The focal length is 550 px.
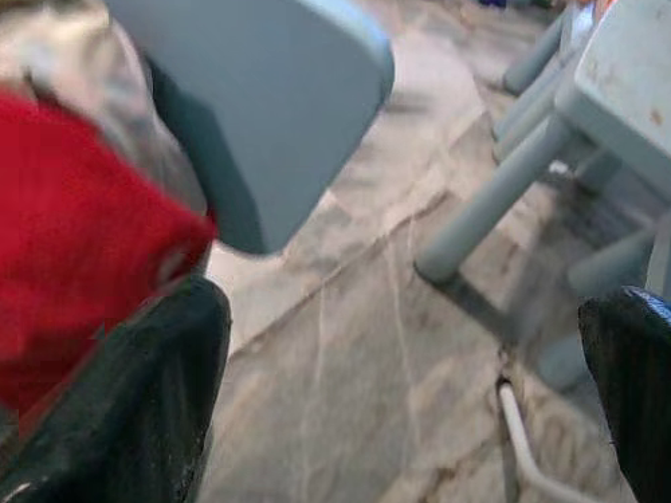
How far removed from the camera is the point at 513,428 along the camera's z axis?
2.836ft

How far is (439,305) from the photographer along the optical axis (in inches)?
41.20

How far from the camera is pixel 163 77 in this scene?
12.79 inches

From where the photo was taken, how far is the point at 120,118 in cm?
25.1

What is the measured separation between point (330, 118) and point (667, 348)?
0.256 meters

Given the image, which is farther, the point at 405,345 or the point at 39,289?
the point at 405,345

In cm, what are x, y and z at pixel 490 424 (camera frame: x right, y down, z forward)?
(27.5, 30.8, 93.7)

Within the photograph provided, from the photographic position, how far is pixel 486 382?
3.216 feet

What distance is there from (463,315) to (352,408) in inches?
12.24

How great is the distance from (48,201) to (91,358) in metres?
0.123

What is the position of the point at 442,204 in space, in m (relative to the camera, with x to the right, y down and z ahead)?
(0.239, -0.105, 1.205)

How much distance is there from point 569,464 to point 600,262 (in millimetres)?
434

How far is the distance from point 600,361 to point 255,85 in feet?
0.856

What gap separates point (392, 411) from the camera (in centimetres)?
89.8

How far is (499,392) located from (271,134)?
0.797m

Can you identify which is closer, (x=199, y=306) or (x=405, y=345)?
(x=199, y=306)

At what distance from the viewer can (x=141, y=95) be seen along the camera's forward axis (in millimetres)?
264

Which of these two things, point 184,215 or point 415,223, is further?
point 415,223

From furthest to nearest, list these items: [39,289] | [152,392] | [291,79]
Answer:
[291,79]
[39,289]
[152,392]

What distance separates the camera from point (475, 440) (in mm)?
911

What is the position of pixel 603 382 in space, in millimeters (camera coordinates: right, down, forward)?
(47, 23, 91)

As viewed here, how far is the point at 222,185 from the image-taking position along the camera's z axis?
0.365 m

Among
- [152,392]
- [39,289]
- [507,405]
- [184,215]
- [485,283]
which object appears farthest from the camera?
[485,283]
